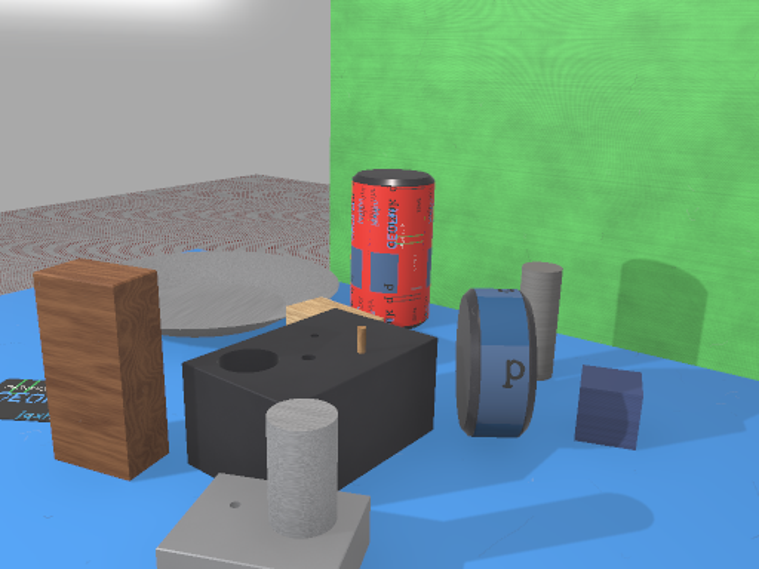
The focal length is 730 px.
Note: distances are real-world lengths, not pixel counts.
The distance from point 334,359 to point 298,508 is 4.2 inches.
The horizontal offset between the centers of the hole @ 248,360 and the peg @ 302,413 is 3.7 inches.
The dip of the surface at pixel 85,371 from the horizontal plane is 90°.
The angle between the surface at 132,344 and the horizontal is 90°.
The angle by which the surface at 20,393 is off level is 0°.
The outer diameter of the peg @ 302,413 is 1.1 inches.
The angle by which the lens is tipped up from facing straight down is 73°.
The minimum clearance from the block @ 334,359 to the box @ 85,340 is 0.6 inches.
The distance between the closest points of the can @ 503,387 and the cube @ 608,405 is 1.2 inches.
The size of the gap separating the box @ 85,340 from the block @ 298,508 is 2.3 inches.
